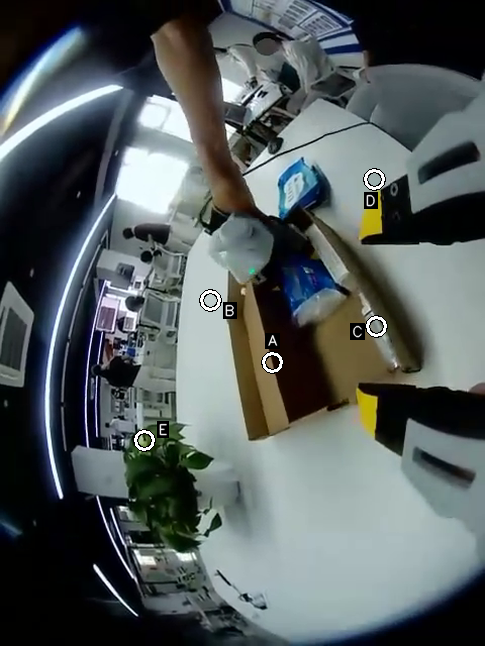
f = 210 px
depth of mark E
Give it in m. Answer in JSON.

{"estimate_m": 0.411}

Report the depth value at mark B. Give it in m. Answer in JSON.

{"estimate_m": 0.762}

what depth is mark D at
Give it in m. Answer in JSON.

{"estimate_m": 0.285}

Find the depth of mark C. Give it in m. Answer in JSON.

{"estimate_m": 0.230}

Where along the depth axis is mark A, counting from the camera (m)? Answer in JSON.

{"estimate_m": 0.284}

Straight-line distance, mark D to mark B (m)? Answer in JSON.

{"estimate_m": 0.646}

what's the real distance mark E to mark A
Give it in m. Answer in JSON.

{"estimate_m": 0.429}

